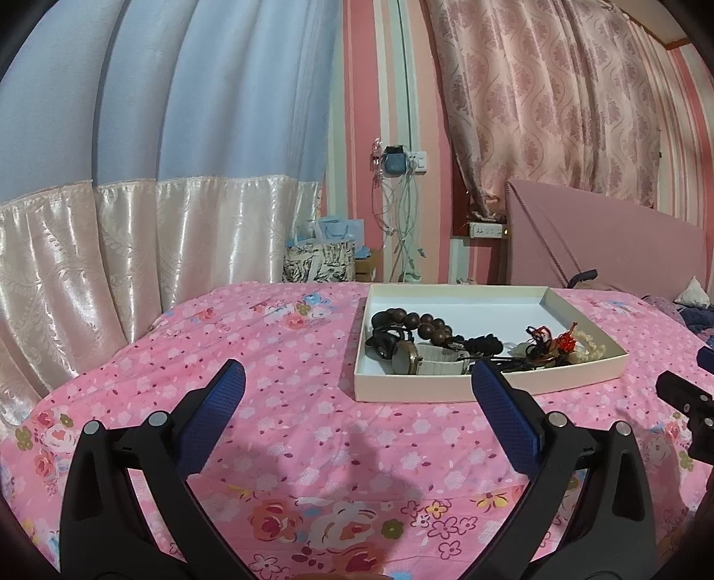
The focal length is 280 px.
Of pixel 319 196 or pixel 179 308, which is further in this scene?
pixel 319 196

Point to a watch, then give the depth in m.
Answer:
(420,359), 0.245 m

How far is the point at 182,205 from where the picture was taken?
1.388ft

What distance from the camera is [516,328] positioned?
0.353m

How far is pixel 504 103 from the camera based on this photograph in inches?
33.12

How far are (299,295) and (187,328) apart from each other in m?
0.211

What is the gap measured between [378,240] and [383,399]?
992 millimetres

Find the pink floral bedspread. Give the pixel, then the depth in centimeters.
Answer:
(268, 339), 33.6 centimeters

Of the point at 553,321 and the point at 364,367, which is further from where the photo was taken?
the point at 553,321

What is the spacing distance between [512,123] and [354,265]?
902 mm

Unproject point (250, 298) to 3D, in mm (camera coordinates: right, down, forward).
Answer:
(-192, 25, 474)

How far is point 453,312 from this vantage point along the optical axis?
0.414 meters

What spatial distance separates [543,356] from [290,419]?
0.276 m

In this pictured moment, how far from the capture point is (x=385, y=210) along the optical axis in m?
1.136

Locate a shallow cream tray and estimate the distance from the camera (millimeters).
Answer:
[424, 388], 227 millimeters

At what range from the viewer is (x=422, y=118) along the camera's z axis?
98.1 cm

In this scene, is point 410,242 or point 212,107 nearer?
point 212,107

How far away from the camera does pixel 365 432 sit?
0.665ft

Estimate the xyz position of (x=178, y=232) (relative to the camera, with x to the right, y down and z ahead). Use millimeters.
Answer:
(-335, -98, 433)

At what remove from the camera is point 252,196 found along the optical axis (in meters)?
0.596
